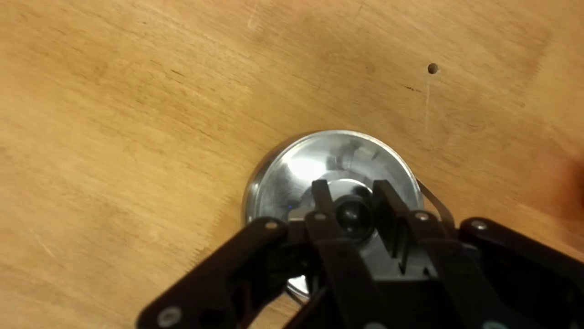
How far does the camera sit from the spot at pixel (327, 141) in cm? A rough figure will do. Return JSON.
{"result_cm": 19}

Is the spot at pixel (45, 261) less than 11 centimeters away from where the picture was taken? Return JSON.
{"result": false}

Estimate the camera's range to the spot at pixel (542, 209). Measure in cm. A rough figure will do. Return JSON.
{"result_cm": 30}

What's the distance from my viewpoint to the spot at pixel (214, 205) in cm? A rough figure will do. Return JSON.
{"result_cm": 27}

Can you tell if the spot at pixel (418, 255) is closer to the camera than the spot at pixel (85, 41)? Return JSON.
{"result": true}

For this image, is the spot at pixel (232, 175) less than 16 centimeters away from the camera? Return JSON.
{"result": false}

